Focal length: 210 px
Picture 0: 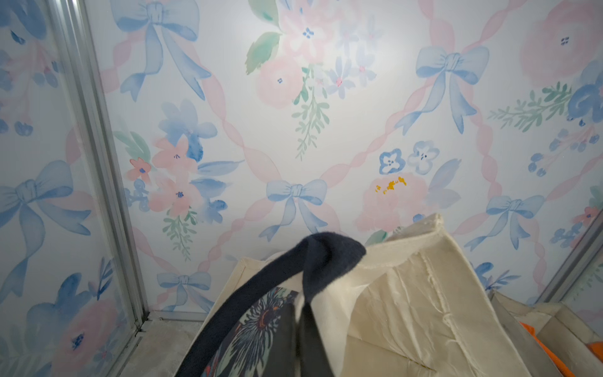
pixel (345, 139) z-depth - 0.460m
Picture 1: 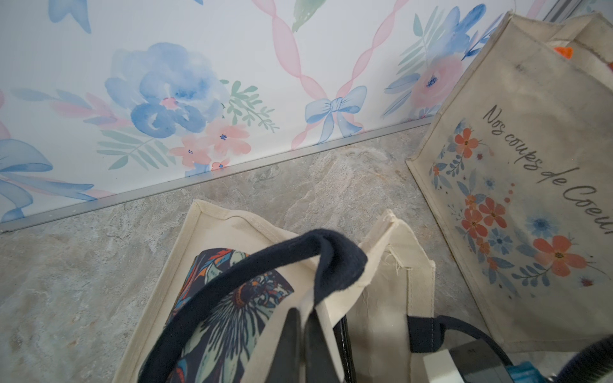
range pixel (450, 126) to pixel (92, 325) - 0.596m
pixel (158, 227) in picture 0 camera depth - 0.511m
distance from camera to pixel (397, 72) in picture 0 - 0.415m
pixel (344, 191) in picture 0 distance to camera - 0.502m
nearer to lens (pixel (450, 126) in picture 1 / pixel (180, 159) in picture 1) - pixel (450, 126) in picture 1
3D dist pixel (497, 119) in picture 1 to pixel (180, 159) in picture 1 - 0.503m
